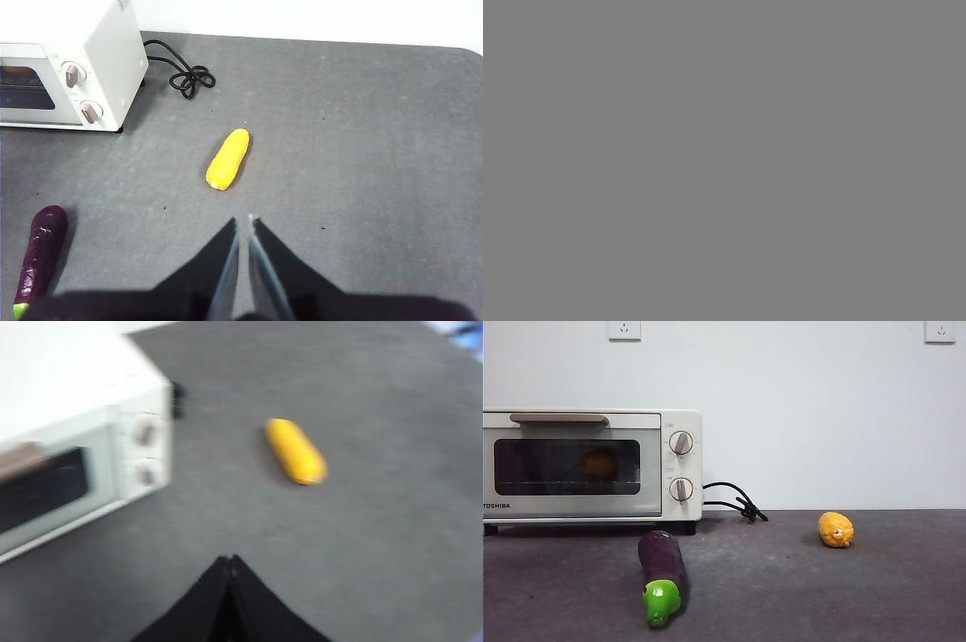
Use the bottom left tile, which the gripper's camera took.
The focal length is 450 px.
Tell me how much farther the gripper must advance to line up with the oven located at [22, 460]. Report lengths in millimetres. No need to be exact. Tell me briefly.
288 millimetres along the approach axis.
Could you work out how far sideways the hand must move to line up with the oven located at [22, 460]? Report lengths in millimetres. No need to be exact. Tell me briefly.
It comes to 187 millimetres to the left.
